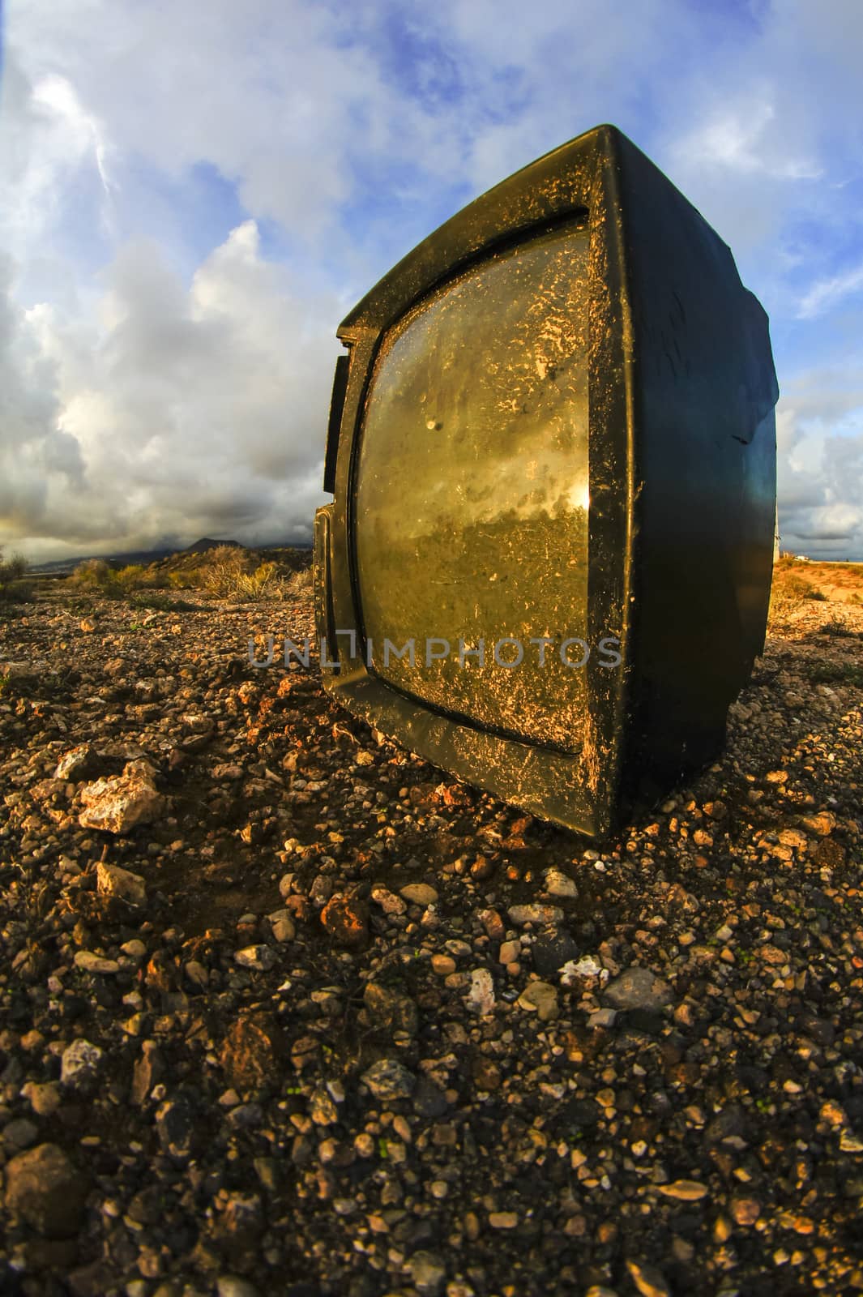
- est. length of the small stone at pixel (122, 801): 2.7 in
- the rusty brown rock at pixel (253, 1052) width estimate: 1.3 in
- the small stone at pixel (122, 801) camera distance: 24.1 in
